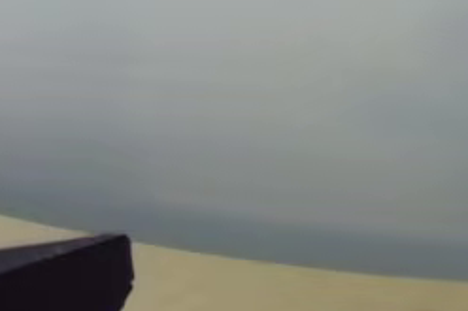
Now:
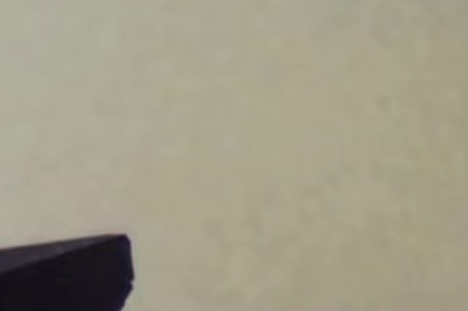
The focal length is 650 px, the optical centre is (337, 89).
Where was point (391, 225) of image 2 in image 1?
out of view
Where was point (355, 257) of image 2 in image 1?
out of view
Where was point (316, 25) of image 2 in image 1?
out of view
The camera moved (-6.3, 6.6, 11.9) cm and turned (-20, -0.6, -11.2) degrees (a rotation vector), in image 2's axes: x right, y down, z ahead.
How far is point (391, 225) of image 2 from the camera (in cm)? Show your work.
Same point in image 1: out of view, so can't triangulate
Depth by eye ≈ 30.4 cm
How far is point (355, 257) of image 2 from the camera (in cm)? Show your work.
Same point in image 1: out of view, so can't triangulate
Depth by eye ≈ 29.3 cm
